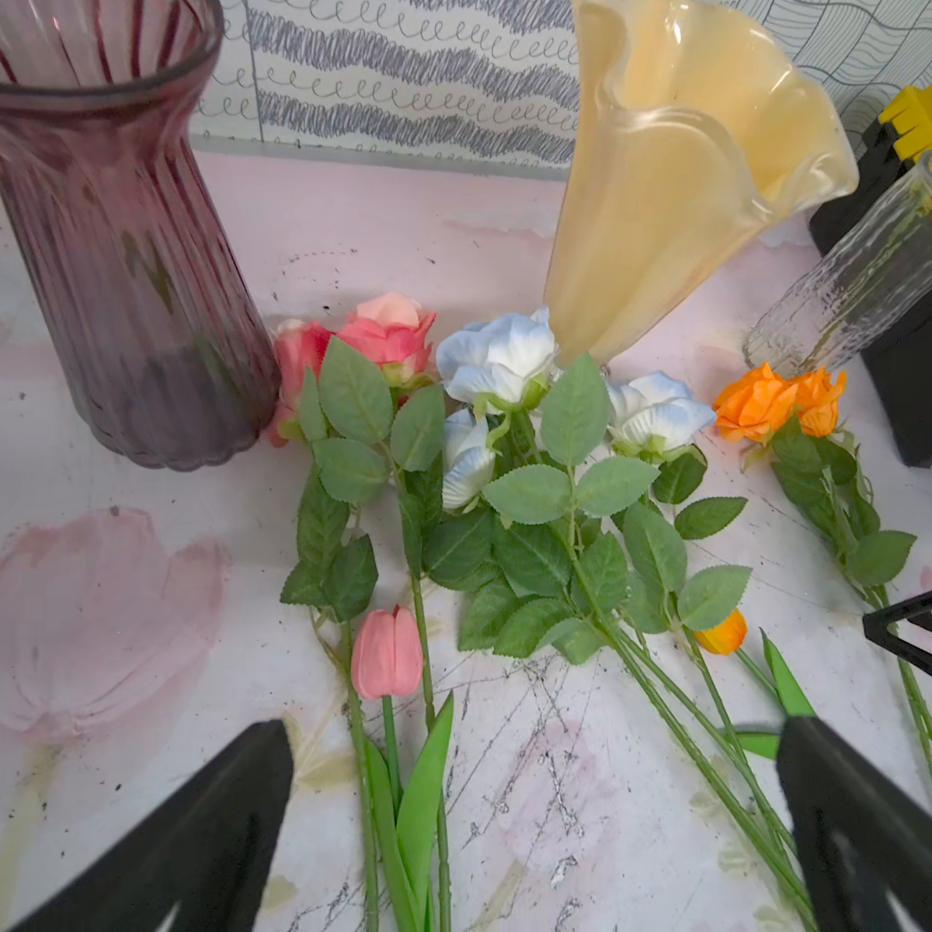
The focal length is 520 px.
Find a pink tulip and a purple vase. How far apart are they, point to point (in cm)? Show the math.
Pink tulip: at (385, 652), depth ≈ 27.0 cm
Purple vase: at (101, 66), depth ≈ 19.0 cm
Difference across the image ≈ 24.2 cm
Depth difference = 27.0 − 19.0 = 8.0 cm
Distance = √(difference across the image² + depth difference²) = √(24.2² + 8.0²) = 25.5 cm
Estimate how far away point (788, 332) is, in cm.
47.4
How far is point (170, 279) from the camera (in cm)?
21.6
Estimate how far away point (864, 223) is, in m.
0.41
